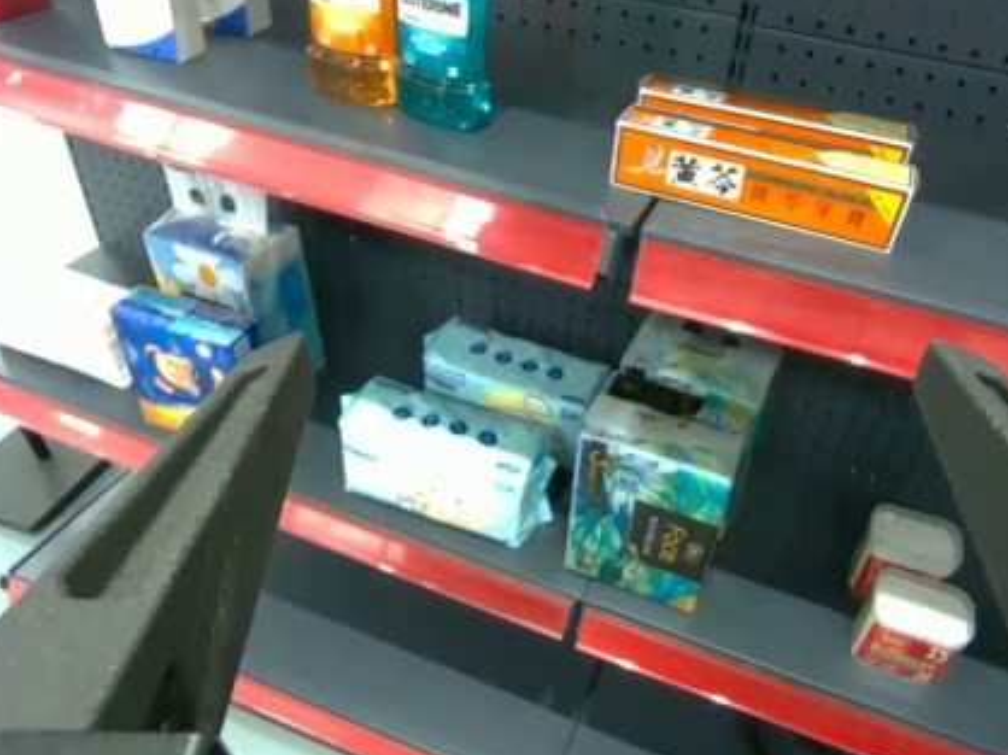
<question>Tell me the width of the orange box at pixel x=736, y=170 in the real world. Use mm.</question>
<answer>51 millimetres</answer>
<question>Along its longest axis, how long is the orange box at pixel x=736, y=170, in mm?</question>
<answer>183 millimetres</answer>
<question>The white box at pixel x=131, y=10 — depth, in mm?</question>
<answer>605 millimetres</answer>
